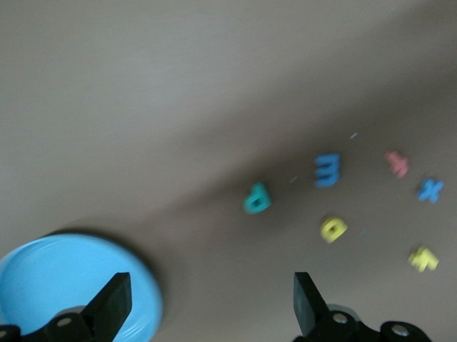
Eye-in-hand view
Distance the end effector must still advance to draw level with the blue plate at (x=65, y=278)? 17.9 centimetres.
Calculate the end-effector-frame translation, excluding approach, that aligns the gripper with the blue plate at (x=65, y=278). You'd go 20.1 centimetres left and 8.7 centimetres down.
